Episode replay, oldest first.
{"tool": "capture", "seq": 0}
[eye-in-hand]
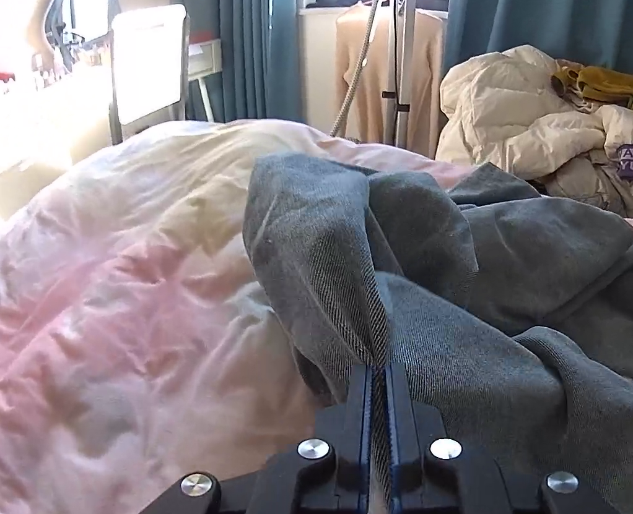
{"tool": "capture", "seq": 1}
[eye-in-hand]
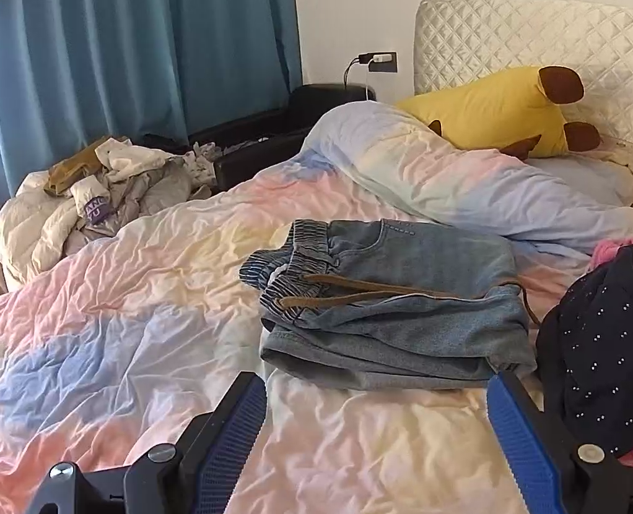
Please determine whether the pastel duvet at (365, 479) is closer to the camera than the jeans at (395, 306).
Yes.
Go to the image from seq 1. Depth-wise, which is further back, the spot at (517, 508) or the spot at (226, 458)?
The spot at (517, 508).
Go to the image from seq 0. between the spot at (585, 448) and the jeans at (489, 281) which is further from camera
The jeans at (489, 281).
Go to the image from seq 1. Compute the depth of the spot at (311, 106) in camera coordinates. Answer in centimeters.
Roughly 178.2 centimeters.
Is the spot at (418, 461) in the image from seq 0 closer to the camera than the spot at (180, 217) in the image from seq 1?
Yes.
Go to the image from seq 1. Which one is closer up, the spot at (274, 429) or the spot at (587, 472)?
The spot at (587, 472).
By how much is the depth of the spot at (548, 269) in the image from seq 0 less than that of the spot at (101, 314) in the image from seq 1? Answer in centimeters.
36.7 centimeters.
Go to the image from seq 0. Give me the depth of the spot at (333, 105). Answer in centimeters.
Roughly 150.0 centimeters.
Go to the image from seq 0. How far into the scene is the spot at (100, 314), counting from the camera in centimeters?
Roughly 26.3 centimeters.
